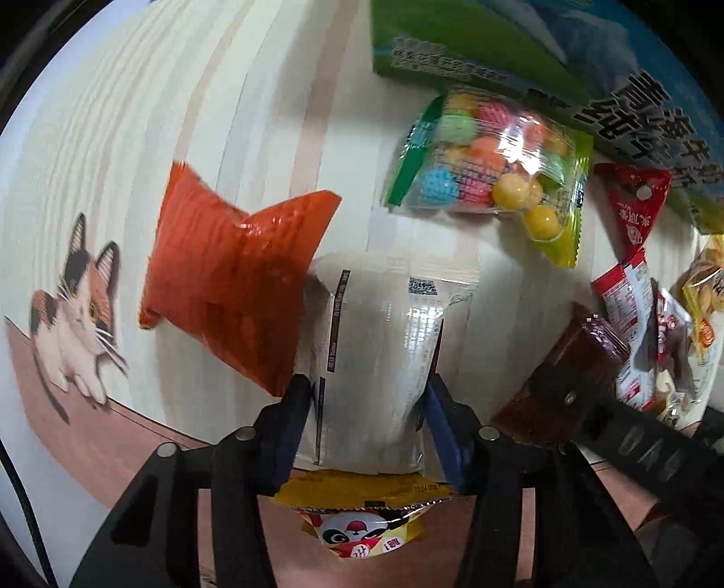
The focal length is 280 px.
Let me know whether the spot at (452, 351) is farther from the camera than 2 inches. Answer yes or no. yes
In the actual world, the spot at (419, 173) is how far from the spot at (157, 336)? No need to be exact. 6 inches
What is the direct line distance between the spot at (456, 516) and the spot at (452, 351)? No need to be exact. 5 inches
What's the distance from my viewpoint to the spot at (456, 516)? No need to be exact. 5 inches
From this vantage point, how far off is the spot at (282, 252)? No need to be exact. 4 inches
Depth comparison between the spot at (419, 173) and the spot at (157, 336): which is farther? the spot at (157, 336)
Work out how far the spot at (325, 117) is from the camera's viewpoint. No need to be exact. 4 inches
